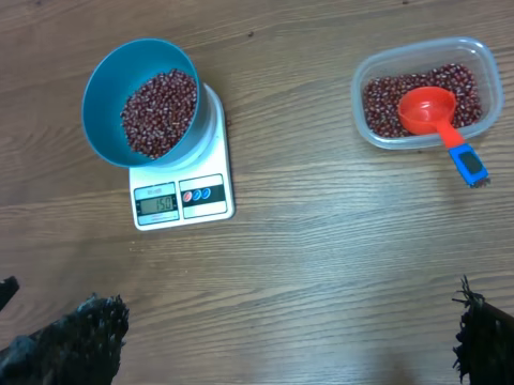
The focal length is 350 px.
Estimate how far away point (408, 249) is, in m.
0.44
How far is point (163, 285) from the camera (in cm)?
50.1
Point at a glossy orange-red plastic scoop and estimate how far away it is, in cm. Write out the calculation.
Location: (426, 106)
Endpoints: (403, 124), (453, 114)
Span in the image = sqrt((453 - 403)**2 + (124 - 114)**2) = 51 px
Real span ~ 5.5 cm
Distance from the camera = focal length * real span / span in the image = 350 * 5.5 / 51 = 37.7 cm
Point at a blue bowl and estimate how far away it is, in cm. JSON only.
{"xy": [148, 57], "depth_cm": 46.7}
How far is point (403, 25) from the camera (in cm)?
48.1
